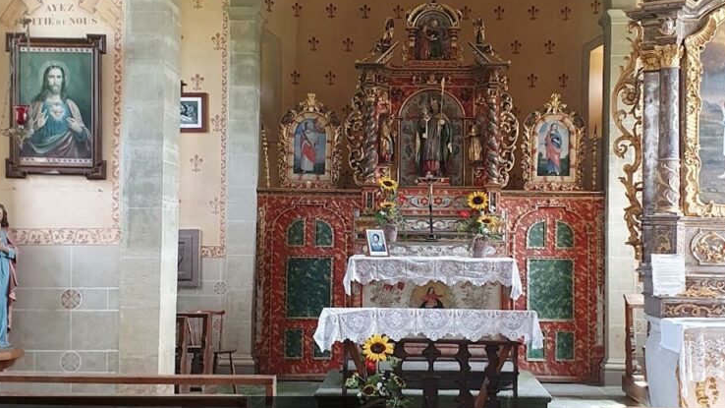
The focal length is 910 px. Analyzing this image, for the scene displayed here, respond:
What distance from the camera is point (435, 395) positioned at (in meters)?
8.26

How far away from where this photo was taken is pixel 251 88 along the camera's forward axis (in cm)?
1217

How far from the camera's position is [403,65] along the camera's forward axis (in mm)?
12722

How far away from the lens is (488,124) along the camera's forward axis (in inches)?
489

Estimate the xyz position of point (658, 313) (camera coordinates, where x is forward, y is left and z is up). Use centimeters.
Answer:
(789, -259, -96)

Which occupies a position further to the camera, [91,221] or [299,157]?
[299,157]

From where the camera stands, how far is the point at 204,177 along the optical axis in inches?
478

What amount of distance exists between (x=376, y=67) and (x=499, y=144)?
6.49 ft

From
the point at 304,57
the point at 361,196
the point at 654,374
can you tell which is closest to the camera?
the point at 654,374

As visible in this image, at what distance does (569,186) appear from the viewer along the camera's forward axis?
1236 centimetres

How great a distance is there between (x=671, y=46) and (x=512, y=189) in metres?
6.29

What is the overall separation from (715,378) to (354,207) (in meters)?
6.16

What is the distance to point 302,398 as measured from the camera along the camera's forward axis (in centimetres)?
1068

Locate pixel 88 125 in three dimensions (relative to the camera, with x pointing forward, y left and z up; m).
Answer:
(8.25, 2.42, 0.70)

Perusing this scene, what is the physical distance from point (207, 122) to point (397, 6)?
4863mm

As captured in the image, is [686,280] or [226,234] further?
[226,234]

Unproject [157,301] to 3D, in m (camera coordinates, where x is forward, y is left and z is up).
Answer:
(8.25, 1.81, -0.86)

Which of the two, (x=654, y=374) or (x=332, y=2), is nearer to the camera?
(x=654, y=374)

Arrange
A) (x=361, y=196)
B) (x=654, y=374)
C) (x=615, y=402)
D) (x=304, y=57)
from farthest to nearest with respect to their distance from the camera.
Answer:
1. (x=304, y=57)
2. (x=361, y=196)
3. (x=615, y=402)
4. (x=654, y=374)

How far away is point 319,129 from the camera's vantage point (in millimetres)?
12686

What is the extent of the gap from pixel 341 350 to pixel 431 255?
1.82m

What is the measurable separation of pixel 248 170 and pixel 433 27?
3286 millimetres

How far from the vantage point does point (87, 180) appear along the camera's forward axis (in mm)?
8316
